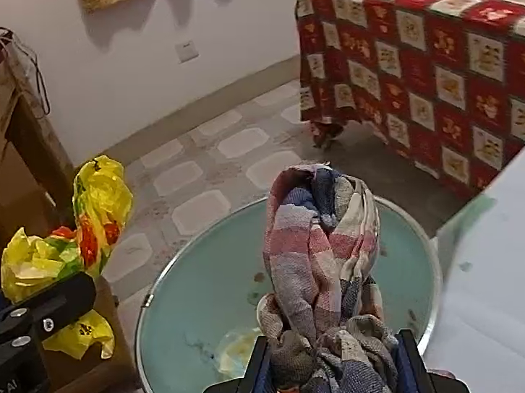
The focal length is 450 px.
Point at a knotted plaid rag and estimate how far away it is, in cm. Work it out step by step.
Location: (320, 320)
Endpoints: (270, 342), (396, 341)
Apparent size = sqrt((396 - 270)^2 + (342 - 341)^2) = 126 px
Physical size: about 3.2 cm
Depth = focal length * physical size / apparent size = 450 * 3.2 / 126 = 11.4 cm
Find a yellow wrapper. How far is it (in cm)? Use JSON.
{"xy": [35, 264], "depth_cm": 16.0}
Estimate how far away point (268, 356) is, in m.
0.105
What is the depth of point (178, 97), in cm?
188.0
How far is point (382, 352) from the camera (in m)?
0.108
